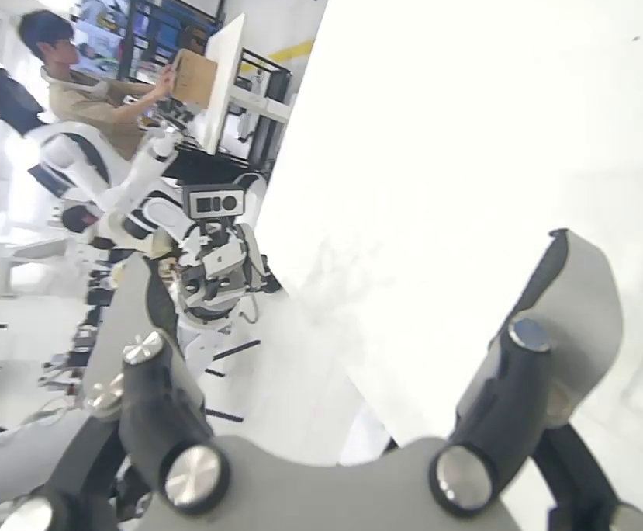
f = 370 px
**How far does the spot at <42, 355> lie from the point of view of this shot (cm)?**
Its depth is about 454.0 cm.

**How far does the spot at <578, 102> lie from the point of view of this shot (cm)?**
Its depth is about 22.7 cm.

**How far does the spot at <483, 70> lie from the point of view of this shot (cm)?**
Its depth is about 29.7 cm.

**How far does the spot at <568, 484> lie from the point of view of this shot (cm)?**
Its depth is about 7.7 cm.

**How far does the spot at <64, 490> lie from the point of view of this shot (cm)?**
Its depth is about 7.4 cm.

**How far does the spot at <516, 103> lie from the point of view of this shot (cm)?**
Its depth is about 26.8 cm.

